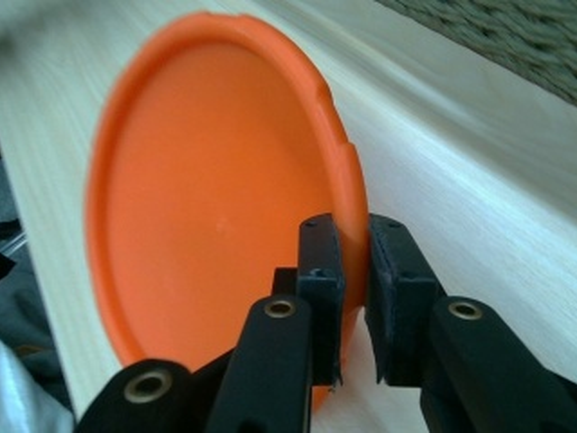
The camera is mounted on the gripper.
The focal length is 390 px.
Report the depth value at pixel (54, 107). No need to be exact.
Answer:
Looks like 30 cm.
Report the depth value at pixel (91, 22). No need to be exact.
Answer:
Looks like 34 cm.
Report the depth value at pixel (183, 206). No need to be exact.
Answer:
Looks like 18 cm.
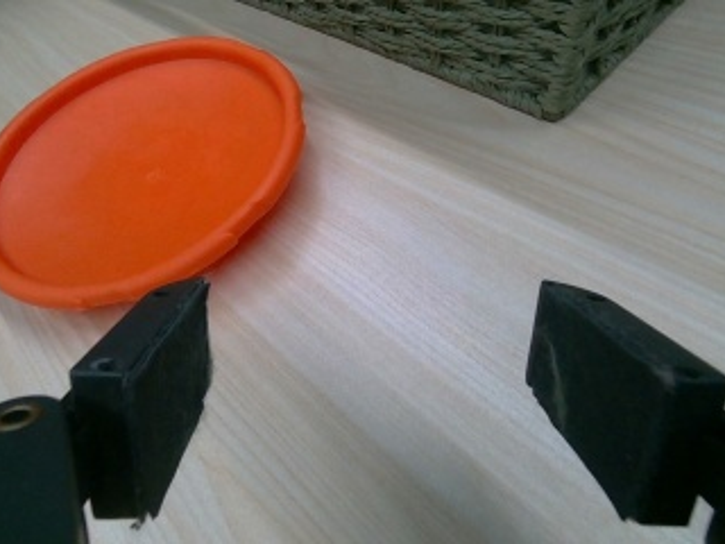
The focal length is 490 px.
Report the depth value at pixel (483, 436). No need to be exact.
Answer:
Looks like 14 cm.
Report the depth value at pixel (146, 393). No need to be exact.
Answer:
Looks like 7 cm.
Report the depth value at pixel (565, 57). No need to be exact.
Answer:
Looks like 18 cm.
